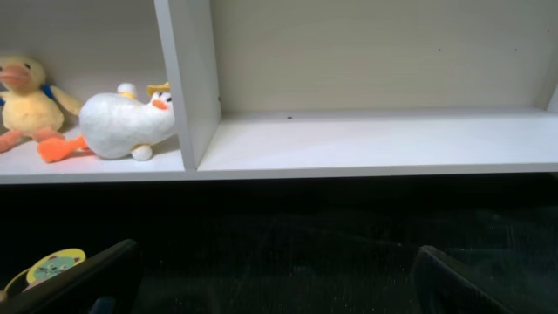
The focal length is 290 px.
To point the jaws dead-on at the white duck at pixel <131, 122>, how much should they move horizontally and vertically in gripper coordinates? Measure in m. 0.169 m to the left; 0.041 m down
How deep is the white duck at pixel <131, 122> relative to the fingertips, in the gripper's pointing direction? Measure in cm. 22.5 cm
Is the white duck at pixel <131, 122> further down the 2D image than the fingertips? no
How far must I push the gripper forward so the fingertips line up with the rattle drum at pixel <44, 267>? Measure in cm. 13.4 cm
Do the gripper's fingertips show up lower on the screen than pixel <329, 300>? no
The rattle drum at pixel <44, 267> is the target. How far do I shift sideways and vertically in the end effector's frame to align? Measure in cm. 25.2 cm to the left; 17.1 cm down
